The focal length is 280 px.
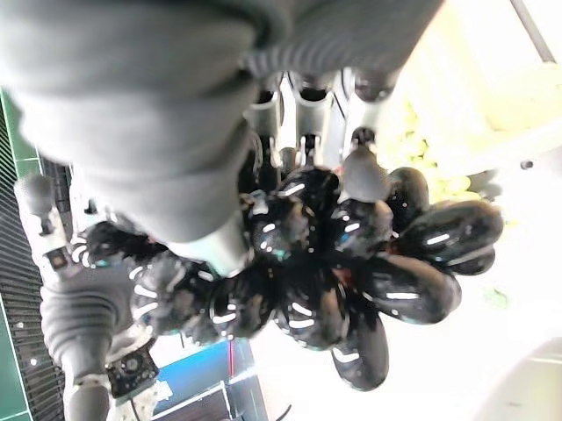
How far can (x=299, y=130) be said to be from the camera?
15.2cm

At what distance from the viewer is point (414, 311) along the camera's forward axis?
3.67 inches

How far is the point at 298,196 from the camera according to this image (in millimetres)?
110

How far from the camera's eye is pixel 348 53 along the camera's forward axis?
0.067 metres

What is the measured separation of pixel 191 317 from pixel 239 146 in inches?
2.43

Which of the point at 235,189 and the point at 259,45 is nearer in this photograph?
the point at 259,45

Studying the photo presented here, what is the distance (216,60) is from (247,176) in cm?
7.2

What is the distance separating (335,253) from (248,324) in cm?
4.0

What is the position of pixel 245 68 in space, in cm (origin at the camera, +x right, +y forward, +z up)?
(-0.5, 5.9, 3.3)

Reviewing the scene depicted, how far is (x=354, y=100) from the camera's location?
0.113 m

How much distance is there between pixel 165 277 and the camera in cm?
9.7

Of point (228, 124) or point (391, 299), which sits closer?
point (228, 124)

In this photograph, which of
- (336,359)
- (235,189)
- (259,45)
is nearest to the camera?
(259,45)

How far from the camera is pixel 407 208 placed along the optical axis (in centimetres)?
11.1

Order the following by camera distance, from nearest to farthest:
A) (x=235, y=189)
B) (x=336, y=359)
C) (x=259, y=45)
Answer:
(x=259, y=45)
(x=235, y=189)
(x=336, y=359)

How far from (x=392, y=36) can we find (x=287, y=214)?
57mm

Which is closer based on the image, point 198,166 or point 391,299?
point 198,166

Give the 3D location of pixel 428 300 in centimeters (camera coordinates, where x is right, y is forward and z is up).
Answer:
(5.3, 9.1, -2.5)

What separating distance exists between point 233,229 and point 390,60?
0.064 metres

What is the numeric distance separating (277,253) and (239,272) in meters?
0.015

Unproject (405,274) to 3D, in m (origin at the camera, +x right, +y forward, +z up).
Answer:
(0.047, 0.094, -0.017)

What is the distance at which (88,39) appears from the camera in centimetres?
3.9

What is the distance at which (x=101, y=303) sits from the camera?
0.733ft
